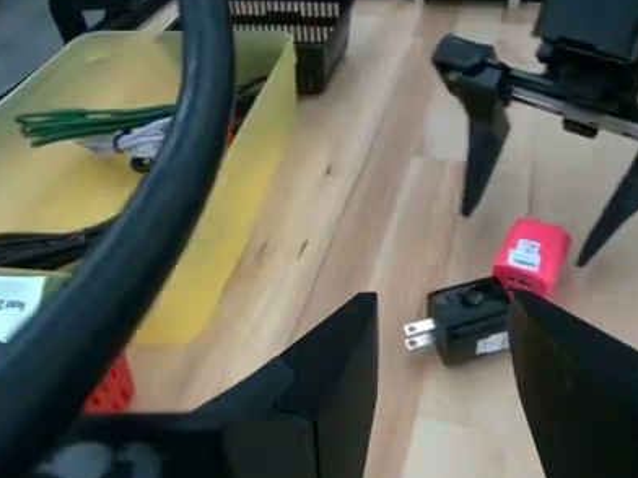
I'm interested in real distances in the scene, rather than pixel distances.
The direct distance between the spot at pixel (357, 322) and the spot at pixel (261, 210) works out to 29.4 cm.
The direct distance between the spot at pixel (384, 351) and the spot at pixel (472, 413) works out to 5.6 cm.
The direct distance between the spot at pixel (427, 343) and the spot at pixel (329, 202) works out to 13.8 cm.
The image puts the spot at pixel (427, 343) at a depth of 27.2 cm.
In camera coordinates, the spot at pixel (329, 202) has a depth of 37.3 cm.
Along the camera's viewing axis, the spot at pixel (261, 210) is 37.8 cm out.
